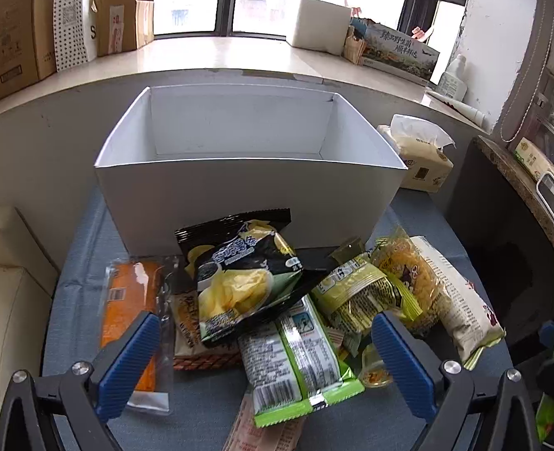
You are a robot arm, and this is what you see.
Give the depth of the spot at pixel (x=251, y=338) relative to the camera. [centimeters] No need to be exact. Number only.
17

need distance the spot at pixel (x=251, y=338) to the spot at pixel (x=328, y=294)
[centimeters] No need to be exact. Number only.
8

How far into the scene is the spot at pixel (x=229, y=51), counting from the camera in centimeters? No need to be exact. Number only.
48

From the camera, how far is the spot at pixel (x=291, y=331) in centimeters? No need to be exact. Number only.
18

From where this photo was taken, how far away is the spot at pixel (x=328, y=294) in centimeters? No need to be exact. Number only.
21

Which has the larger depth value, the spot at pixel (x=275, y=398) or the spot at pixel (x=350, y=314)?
spot at pixel (x=350, y=314)

